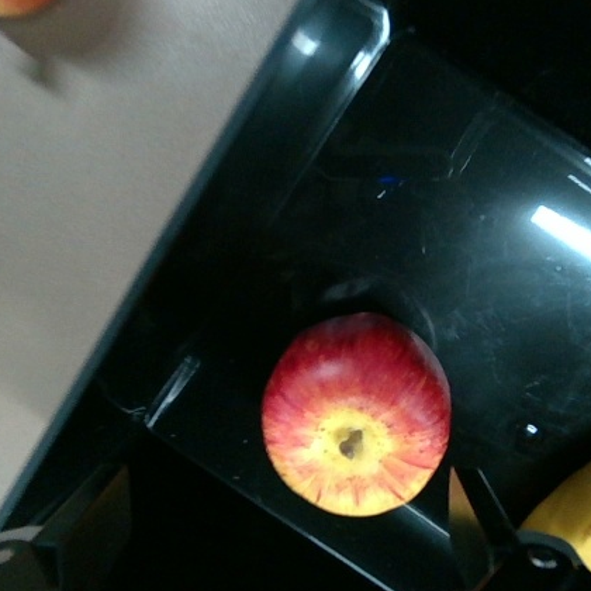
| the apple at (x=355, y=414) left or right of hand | Right. |
